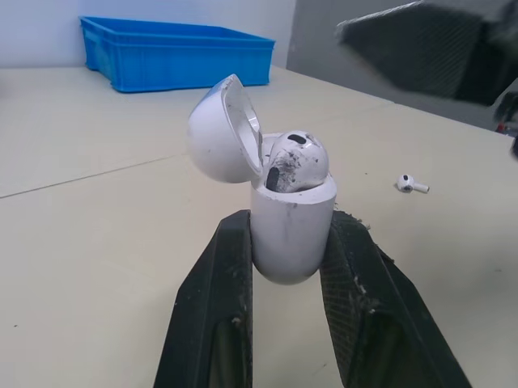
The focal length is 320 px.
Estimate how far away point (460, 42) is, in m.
0.10
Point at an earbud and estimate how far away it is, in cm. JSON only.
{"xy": [299, 159], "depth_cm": 7.0}
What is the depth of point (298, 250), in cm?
7.4
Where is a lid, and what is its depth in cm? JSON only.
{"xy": [223, 137], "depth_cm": 6.6}
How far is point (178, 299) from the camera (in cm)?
6.4
